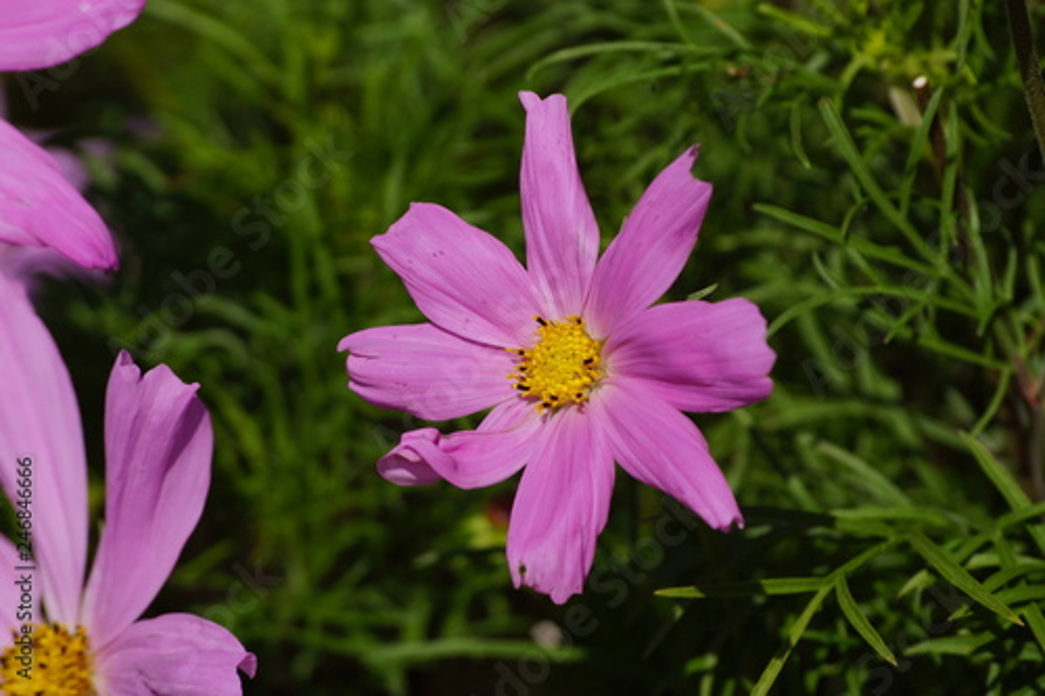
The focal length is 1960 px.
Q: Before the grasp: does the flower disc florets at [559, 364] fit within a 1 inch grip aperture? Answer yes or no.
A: Yes
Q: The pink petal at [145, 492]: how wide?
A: 0.5 inches
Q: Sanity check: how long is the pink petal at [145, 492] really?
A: 1.6 inches
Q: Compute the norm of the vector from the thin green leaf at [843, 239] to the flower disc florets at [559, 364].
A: 1.8 inches
